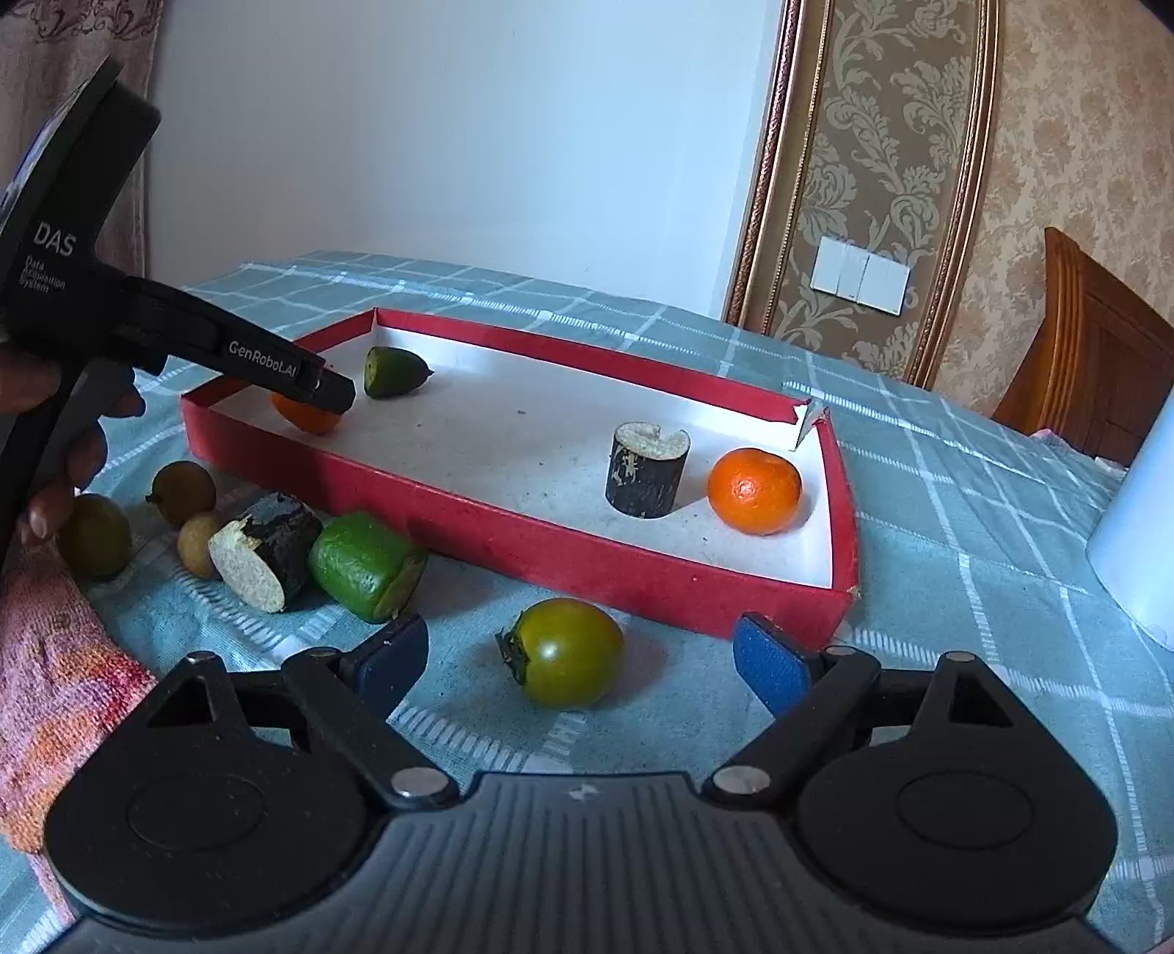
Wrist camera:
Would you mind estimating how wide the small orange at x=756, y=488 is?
44mm
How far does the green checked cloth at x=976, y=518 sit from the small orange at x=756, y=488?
213mm
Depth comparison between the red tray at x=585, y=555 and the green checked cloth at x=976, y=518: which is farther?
the green checked cloth
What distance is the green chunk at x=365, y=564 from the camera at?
161mm
